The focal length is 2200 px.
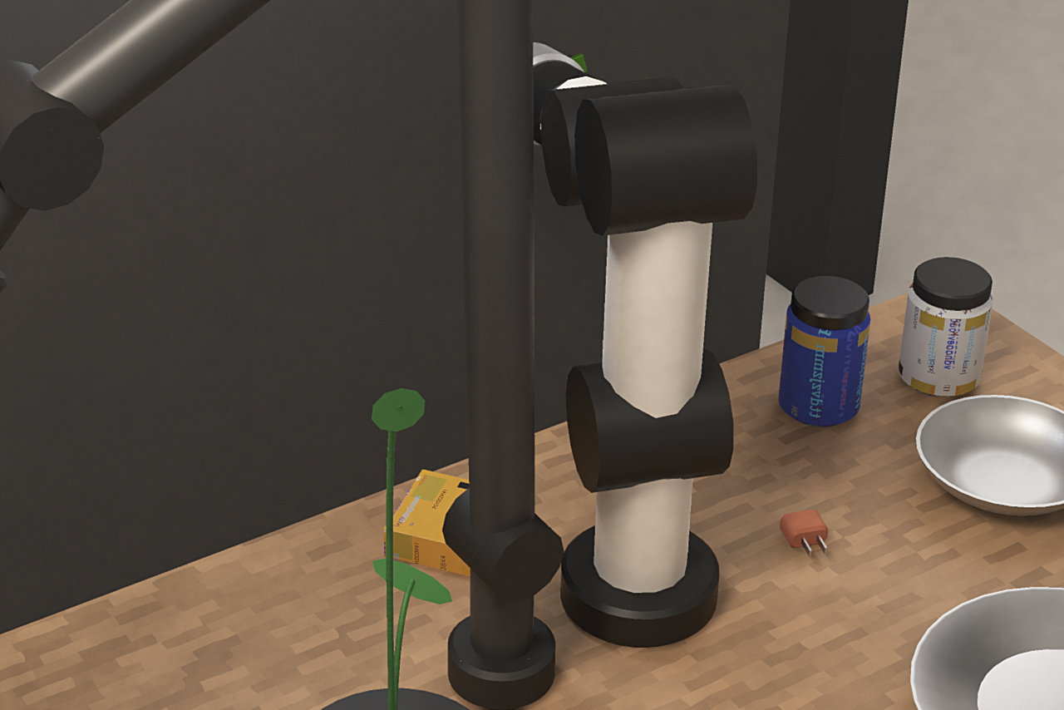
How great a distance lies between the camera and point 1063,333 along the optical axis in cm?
337.3

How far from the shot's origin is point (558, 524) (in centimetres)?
174.0

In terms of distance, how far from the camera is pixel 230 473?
2.036 m

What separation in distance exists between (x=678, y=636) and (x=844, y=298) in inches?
13.87

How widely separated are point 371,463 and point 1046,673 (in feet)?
2.499

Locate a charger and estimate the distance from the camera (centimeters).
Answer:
[805, 530], 171.1 centimeters

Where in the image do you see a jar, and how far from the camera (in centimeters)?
(946, 327), 184.6 centimeters

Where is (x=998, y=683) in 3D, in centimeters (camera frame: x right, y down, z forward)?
(33.7, 23.7, 158.8)

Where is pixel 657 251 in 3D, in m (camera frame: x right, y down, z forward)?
(0.083, -0.068, 1.452)

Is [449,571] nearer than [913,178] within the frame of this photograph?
Yes

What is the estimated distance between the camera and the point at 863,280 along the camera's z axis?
11.235 ft

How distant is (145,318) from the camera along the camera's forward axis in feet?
6.217

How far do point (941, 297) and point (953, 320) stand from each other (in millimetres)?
23

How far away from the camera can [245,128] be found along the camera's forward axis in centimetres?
185.8

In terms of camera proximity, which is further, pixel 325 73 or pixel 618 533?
pixel 325 73

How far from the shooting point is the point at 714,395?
1.539 m

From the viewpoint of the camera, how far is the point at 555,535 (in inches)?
59.10

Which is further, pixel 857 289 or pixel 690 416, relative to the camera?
pixel 857 289

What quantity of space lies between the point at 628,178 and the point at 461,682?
396 millimetres
